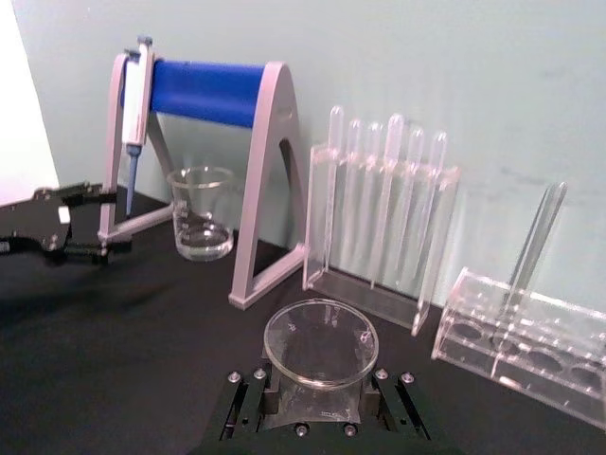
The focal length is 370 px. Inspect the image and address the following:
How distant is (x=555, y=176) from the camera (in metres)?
0.35

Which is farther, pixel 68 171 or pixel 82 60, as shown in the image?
pixel 68 171

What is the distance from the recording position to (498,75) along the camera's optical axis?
0.35m

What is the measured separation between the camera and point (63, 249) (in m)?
0.34

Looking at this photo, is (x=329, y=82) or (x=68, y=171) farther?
(x=68, y=171)

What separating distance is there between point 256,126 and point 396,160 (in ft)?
0.51

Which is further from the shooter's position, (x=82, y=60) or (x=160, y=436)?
(x=82, y=60)

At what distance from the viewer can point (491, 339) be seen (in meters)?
0.40

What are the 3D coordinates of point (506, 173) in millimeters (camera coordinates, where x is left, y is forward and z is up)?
(-209, 378, 55)

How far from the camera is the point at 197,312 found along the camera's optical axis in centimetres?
43.8

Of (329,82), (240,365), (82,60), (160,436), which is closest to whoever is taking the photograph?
(160,436)

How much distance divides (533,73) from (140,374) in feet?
1.51

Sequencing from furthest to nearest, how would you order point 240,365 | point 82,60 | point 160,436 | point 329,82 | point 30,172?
point 30,172 → point 82,60 → point 329,82 → point 240,365 → point 160,436

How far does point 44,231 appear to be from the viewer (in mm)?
345

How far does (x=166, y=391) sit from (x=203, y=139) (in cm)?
42.0

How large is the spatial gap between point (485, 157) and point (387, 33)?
16.8 centimetres

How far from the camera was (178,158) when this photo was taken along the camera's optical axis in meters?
0.68

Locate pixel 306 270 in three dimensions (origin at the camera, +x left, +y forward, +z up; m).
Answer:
(-0.007, 0.482, -0.055)

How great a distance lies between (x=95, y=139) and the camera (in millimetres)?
820

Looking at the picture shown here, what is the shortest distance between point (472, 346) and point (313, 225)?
22.1cm

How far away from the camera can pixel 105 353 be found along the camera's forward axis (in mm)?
375

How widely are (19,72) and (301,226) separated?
81.6 centimetres

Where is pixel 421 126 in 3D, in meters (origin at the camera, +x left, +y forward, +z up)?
(-0.134, 0.412, 0.112)
